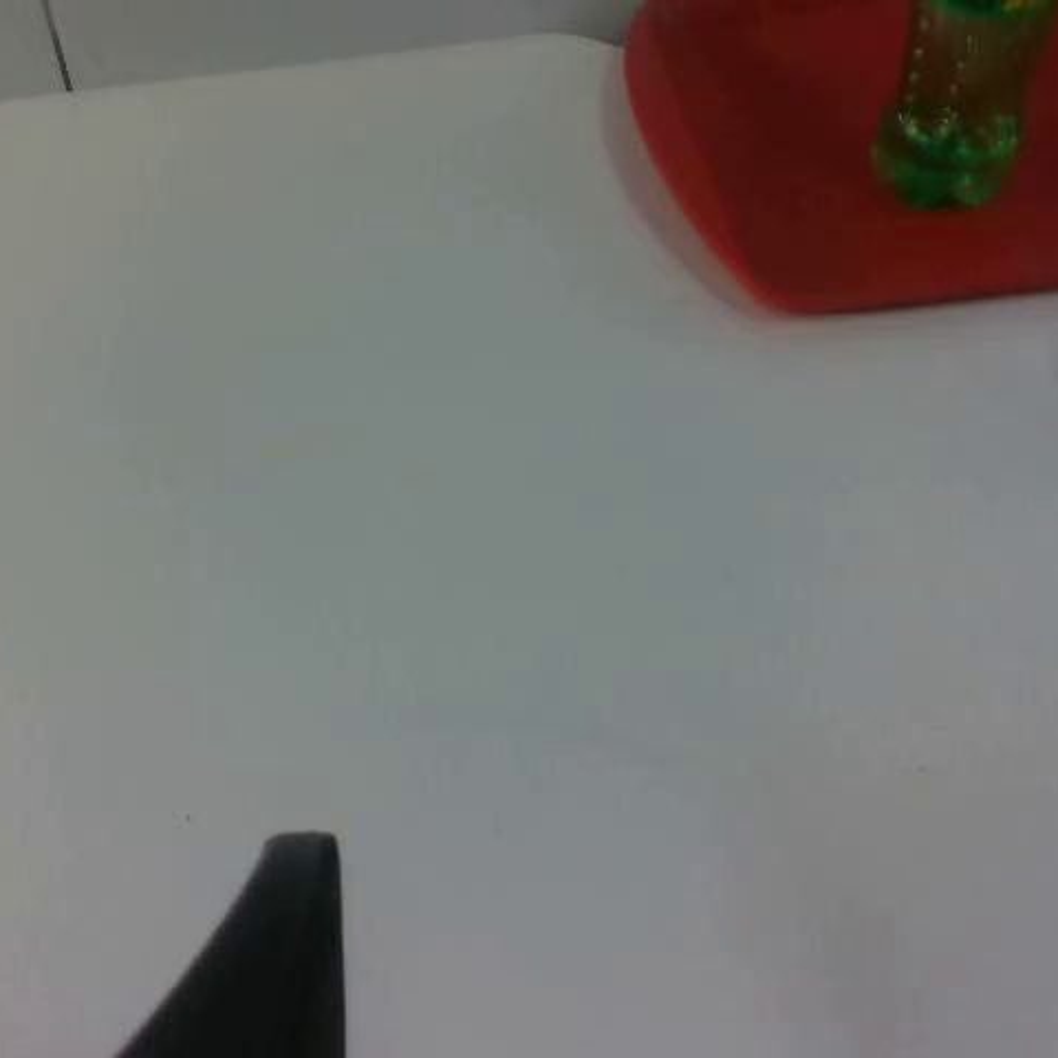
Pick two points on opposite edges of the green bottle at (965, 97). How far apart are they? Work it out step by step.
Real size ≈ 5.3 cm
Edges: (902, 81), (1021, 112)
Size in pixels = sqrt((1021 - 902)^2 + (112 - 81)^2) = 123 px
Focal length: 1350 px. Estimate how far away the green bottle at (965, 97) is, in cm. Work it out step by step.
Distance from the camera = focal length * real size / size in pixels = 1350 * 5.3 / 123 = 58.2 cm
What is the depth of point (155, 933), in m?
0.421
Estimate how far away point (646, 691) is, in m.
0.468
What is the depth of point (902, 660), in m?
0.470
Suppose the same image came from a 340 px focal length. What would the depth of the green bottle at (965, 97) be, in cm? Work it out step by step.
Distance from the camera = focal length * real size / size in pixels = 340 * 5.3 / 123 = 14.7 cm
